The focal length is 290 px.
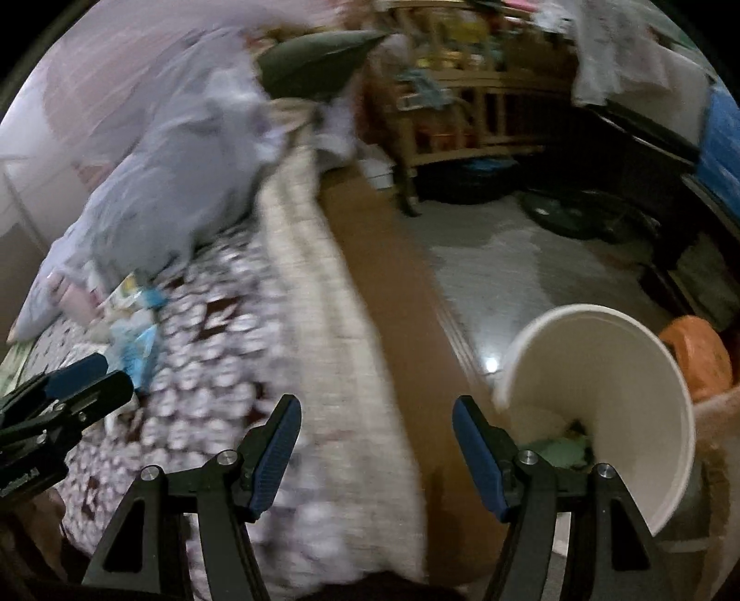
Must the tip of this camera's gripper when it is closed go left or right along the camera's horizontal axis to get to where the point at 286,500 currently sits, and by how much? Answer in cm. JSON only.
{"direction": "left", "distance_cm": 4.5}

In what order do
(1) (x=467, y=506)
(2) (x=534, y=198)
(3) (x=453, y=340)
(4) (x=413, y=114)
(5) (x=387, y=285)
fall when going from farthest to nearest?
(2) (x=534, y=198), (4) (x=413, y=114), (5) (x=387, y=285), (3) (x=453, y=340), (1) (x=467, y=506)

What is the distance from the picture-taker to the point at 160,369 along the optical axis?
23.6 centimetres

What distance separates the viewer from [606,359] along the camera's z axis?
0.897ft

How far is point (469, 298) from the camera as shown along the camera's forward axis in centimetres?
74.7

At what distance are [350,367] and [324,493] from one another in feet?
0.221

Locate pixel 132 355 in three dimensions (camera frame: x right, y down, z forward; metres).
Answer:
(-0.273, 0.031, 0.240)

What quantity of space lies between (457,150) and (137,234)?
97.0 centimetres

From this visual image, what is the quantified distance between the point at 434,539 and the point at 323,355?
4.57 inches

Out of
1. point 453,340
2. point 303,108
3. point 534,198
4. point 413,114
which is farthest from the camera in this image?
point 534,198

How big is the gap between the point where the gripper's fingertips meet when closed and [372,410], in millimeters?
9

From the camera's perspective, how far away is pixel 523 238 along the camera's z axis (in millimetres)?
839

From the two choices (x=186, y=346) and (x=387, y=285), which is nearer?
(x=387, y=285)

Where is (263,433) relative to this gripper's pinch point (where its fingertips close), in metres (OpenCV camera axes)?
(-0.038, -0.001, -0.041)

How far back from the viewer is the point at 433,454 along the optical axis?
14.0 centimetres

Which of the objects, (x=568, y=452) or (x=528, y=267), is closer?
(x=568, y=452)

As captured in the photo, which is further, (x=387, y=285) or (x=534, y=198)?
(x=534, y=198)

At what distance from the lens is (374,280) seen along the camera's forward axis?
0.734 feet

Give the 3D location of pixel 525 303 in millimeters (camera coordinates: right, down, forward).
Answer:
(421, -69, 701)

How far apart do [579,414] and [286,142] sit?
1.916 feet

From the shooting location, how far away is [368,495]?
0.389 ft

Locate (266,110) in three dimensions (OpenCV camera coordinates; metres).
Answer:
(-0.120, -0.247, 0.237)

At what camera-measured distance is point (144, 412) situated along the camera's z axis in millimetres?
205

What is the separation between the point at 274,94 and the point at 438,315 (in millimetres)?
362

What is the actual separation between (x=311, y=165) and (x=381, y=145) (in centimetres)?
96.4

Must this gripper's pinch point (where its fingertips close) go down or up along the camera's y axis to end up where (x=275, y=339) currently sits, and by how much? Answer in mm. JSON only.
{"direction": "up", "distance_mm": 30}

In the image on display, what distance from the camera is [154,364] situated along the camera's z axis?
0.242 meters
